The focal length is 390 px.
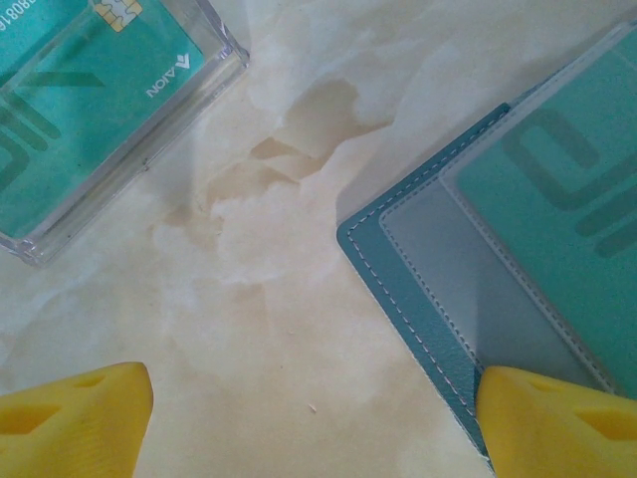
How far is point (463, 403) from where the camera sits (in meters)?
0.10

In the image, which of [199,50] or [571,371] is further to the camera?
[199,50]

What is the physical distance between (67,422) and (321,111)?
0.11 m

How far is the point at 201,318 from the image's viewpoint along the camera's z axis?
0.388ft

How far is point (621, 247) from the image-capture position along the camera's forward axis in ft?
0.30

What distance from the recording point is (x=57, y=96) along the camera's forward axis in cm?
11.7

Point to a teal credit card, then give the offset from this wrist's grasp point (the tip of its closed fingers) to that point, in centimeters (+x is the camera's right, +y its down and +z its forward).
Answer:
(567,190), offset (6.5, -4.8, 0.6)

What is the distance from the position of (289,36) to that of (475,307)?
0.11m

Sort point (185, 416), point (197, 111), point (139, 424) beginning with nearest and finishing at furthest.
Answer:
point (139, 424), point (185, 416), point (197, 111)

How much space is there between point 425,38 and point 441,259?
74 millimetres

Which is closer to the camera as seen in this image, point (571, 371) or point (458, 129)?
point (571, 371)

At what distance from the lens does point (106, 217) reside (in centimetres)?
13.6

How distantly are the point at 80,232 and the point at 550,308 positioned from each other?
14.7 centimetres

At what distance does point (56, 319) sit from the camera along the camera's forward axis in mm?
130

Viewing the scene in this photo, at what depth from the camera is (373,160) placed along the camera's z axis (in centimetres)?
11.9

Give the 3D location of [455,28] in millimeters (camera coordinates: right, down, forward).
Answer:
(46, -69, 125)

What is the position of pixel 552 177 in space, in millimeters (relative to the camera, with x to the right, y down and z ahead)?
(63, -17, 102)

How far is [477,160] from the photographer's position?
109 mm
